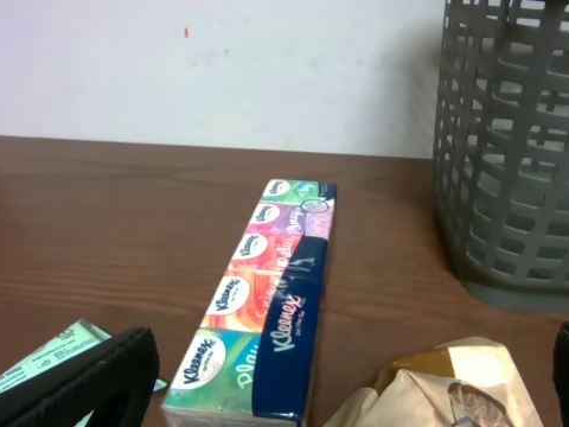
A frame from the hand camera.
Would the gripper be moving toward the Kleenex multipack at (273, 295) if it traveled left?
Yes.

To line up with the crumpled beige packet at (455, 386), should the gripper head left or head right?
Right.

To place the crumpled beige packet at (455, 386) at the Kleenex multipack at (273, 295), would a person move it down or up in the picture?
Up.

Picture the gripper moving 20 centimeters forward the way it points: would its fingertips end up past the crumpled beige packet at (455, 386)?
Yes.

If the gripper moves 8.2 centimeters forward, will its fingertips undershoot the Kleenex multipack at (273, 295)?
Yes.

